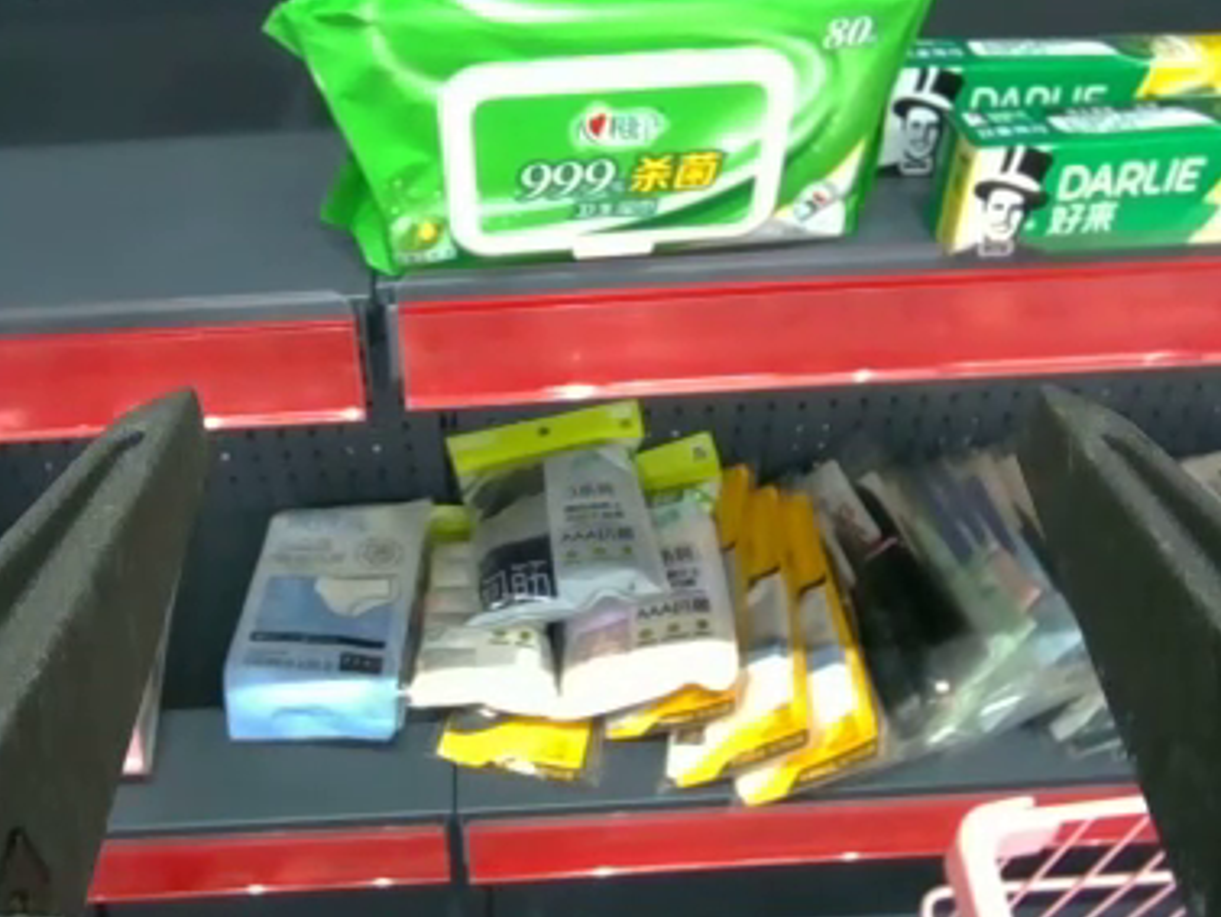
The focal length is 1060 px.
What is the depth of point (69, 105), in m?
0.523
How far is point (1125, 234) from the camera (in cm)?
41.4
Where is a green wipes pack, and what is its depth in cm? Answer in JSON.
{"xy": [594, 76], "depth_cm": 34.1}
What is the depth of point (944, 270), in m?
0.408
